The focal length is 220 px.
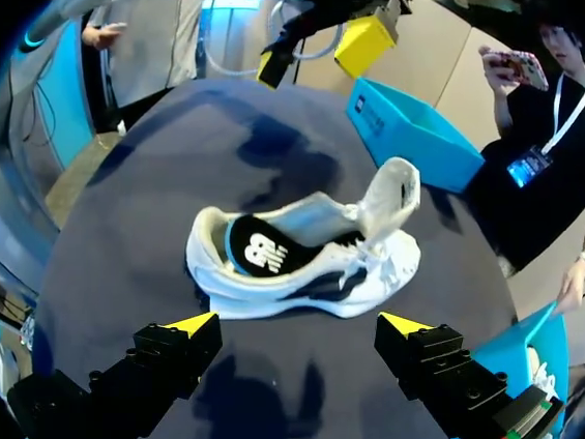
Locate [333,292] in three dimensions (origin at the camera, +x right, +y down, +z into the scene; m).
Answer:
(0.041, 0.073, 0.207)

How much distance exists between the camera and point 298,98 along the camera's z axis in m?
0.67

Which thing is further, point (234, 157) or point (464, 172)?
point (464, 172)

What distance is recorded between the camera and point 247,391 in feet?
0.56

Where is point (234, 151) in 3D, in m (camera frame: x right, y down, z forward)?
(-0.116, -0.137, 0.411)

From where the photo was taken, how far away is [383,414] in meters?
0.16

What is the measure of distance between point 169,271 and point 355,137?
0.54 m

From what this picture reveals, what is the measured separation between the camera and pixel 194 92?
0.62 m

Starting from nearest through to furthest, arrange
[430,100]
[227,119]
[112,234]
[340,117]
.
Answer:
[112,234] → [227,119] → [340,117] → [430,100]

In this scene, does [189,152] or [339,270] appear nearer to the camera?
[339,270]

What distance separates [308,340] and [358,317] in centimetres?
7.2

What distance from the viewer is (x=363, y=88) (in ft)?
1.76

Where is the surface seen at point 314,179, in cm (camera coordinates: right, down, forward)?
(4.0, -7.4, 39.5)

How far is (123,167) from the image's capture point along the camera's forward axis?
0.34m

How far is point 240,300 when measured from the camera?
0.20 m

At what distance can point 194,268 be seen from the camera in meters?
0.17

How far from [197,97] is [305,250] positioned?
64.8 centimetres

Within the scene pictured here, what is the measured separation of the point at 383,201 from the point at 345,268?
7.3cm

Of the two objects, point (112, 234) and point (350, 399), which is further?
point (112, 234)

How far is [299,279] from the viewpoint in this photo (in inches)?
6.68

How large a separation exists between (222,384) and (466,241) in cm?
53.5

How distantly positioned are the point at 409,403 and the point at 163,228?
41.4cm

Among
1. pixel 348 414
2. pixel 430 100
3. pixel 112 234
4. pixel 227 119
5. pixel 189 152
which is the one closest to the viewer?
pixel 348 414
